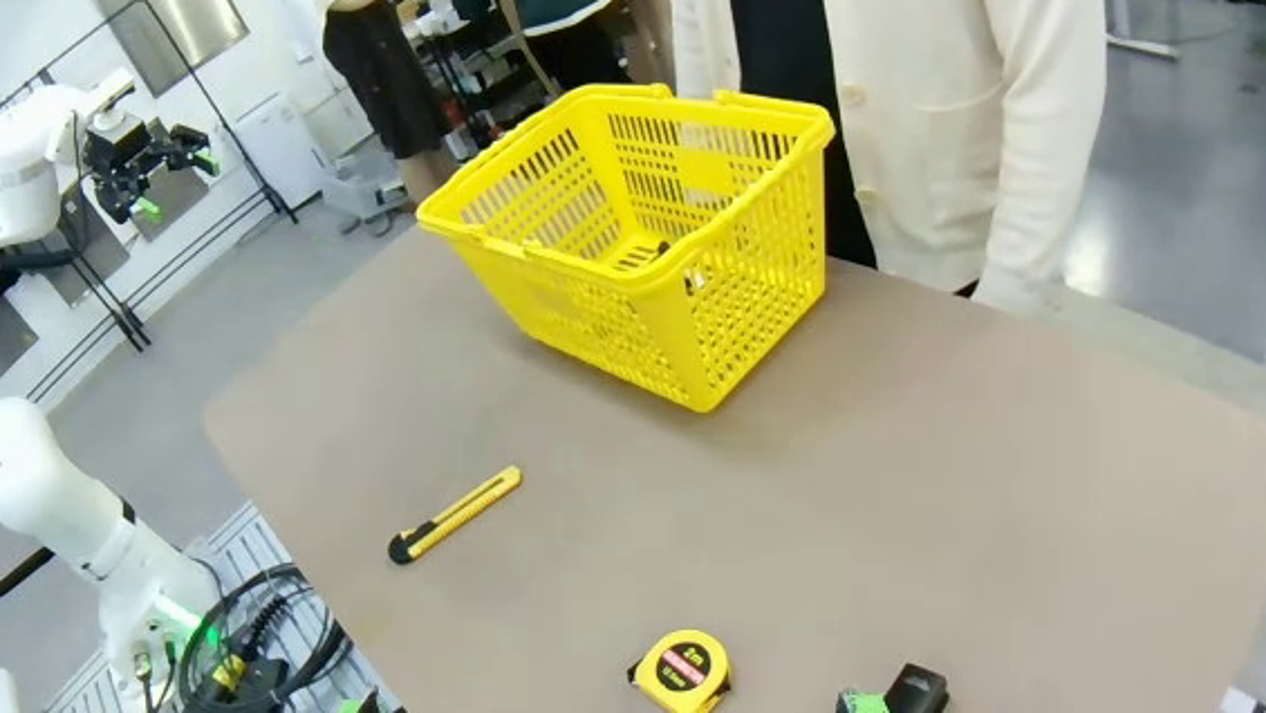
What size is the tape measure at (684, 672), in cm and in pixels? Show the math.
Real size ≈ 5.8 cm
Edges: (659, 703), (713, 638)
Size in the image = √((713 - 659)² + (703 - 638)²) = 85 px
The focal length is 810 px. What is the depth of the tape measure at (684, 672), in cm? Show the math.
Depth = focal length × real size / size in the image = 810 × 5.8 / 85 = 55.3 cm
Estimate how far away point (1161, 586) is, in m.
0.456
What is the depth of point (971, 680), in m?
0.475
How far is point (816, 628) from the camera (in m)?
0.544
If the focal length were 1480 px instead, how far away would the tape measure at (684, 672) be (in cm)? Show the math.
Depth = focal length × real size / size in the image = 1480 × 5.8 / 85 = 101.0 cm
